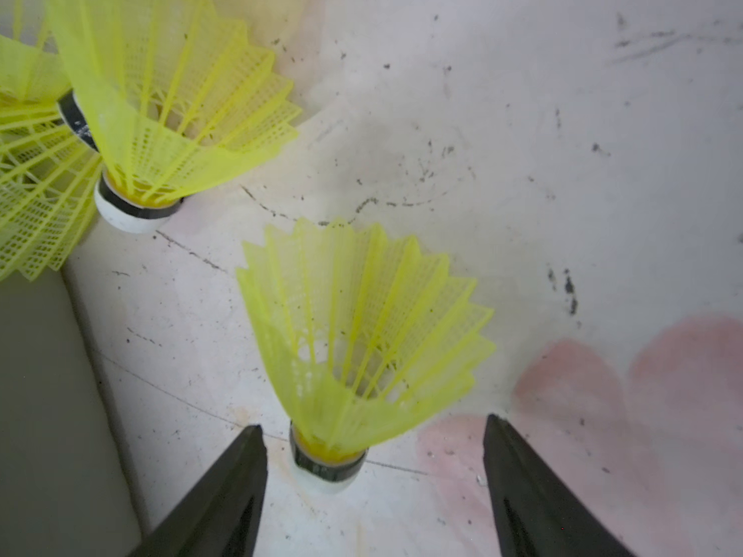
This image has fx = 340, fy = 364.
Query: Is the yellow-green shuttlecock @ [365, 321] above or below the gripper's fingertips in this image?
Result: Above
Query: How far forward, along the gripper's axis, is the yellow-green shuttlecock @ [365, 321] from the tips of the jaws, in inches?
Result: Approx. 1.2 in
